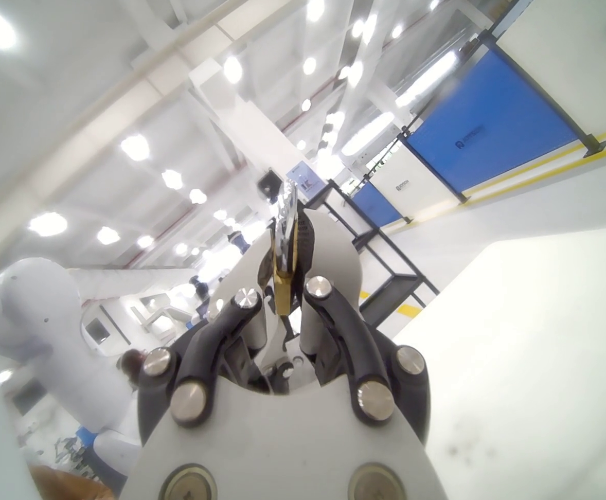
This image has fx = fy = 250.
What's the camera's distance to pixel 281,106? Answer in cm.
403.5
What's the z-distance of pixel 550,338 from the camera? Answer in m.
0.328
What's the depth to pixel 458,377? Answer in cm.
40.0
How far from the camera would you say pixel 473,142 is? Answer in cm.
228.9
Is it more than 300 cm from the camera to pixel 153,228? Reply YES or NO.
YES
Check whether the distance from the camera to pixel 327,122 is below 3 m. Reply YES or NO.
NO
